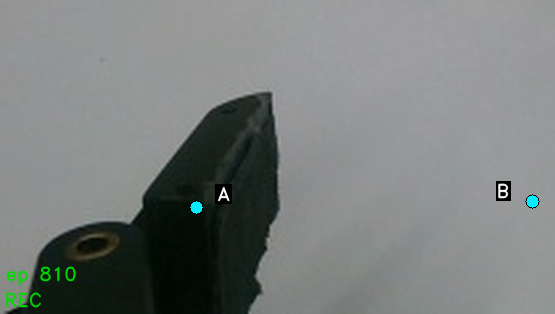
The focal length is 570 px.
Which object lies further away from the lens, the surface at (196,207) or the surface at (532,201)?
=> surface at (532,201)
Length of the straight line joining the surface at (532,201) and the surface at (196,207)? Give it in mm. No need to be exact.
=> 179
